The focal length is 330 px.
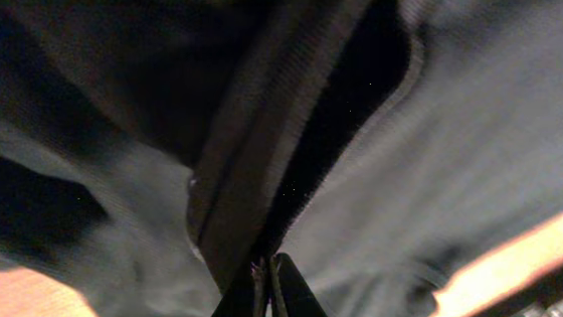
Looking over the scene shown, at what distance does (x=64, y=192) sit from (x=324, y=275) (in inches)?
5.52

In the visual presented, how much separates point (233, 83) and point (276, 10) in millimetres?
27

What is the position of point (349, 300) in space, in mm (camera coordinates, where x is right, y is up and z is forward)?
(44, -93, 216)

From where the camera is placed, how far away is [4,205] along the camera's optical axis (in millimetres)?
95

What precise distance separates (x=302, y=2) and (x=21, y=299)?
0.488 feet

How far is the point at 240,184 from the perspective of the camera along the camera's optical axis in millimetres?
115

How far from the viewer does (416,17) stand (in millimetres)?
122

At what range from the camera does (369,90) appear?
0.129 meters

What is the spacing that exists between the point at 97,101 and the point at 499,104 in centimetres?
17.8

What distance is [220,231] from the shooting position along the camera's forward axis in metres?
0.117

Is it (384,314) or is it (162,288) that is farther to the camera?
(384,314)

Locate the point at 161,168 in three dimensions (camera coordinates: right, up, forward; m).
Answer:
(-0.042, -0.003, 0.112)

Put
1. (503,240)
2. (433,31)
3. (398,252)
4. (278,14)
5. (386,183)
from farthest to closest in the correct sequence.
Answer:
(503,240) → (398,252) → (386,183) → (433,31) → (278,14)

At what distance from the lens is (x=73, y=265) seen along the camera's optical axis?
0.358 feet

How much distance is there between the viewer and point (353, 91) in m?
0.128

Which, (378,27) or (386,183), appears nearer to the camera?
(378,27)

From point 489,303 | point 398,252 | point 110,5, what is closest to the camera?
point 110,5

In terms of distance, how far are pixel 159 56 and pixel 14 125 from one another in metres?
0.043

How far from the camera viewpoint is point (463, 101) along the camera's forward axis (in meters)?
0.154

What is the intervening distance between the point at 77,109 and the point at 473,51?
0.151 metres

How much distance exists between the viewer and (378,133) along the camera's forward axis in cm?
14.1

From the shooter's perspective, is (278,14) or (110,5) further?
(278,14)

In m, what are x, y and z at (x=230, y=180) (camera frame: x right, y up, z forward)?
(-0.018, -0.008, 0.116)
